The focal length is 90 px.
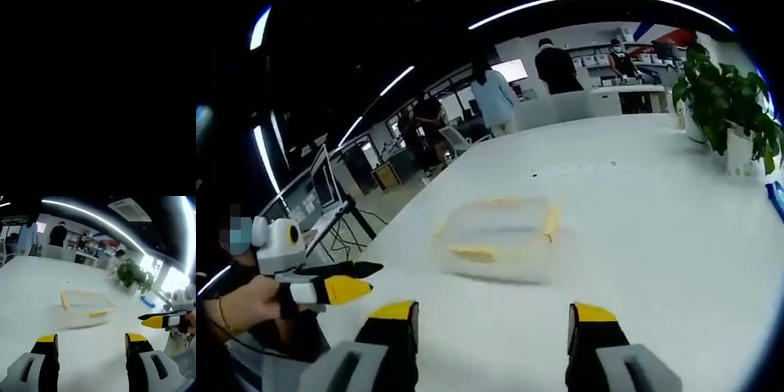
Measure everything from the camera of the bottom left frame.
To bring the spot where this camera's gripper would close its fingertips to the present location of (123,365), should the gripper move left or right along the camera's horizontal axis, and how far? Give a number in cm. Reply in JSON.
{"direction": "right", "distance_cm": 8.6}

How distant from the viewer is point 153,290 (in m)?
4.066

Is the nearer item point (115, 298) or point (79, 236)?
point (115, 298)

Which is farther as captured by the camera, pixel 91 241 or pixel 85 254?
pixel 91 241

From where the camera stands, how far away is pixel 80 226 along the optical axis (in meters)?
3.588

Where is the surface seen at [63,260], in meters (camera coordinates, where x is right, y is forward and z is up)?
(-0.420, 0.939, 0.413)

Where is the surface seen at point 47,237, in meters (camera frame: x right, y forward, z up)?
(-2.391, 3.017, 2.752)

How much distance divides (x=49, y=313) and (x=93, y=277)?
571 mm

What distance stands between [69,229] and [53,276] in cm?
464.3

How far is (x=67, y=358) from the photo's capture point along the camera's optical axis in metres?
0.150

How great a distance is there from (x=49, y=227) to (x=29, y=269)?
166.60 inches

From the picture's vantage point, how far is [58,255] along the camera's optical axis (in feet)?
2.860

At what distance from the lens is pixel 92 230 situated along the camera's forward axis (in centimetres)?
395.1

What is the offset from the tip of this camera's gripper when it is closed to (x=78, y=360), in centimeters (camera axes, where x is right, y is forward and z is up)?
(-3.2, 3.1, -10.5)

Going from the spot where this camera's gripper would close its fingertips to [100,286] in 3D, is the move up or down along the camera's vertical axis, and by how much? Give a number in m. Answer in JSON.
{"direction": "up", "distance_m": 0.109}

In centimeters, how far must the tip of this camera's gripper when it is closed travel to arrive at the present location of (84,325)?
15.1

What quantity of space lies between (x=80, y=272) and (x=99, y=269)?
57.3 cm

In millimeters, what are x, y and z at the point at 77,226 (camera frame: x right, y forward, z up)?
(-1017, 3541, 3664)

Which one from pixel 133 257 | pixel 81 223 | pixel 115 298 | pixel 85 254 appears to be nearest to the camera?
pixel 115 298

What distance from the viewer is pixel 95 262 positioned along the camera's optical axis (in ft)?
10.288

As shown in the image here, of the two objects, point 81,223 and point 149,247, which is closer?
point 81,223

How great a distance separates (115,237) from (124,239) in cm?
54.3

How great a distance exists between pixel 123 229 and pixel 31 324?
4577 mm

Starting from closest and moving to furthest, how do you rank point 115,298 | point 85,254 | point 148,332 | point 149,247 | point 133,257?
point 148,332 < point 115,298 < point 85,254 < point 149,247 < point 133,257

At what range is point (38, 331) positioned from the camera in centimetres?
17.0

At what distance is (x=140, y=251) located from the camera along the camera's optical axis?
4495mm

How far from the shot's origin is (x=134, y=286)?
0.716 m
